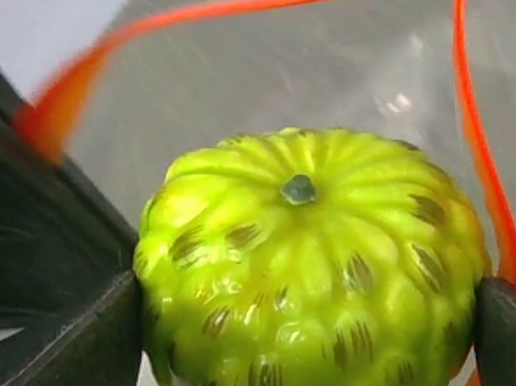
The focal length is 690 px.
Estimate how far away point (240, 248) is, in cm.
12.8
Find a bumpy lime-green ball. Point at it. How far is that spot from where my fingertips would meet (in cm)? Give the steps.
Where the fingertips would meet: pixel (307, 291), depth ≈ 14.9 cm
Bumpy lime-green ball: pixel (313, 262), depth ≈ 12.5 cm
Forward = object depth - fingertip depth = 12.5 - 14.9 = -2.4 cm
Right of the fingertips ≈ 0.1 cm
Down from the fingertips ≈ -0.8 cm
Total distance = √(forward² + right² + down²) = √((-2.4)² + 0.1² + (-0.8)²) = 2.5 cm
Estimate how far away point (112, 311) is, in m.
0.126
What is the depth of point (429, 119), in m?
0.373
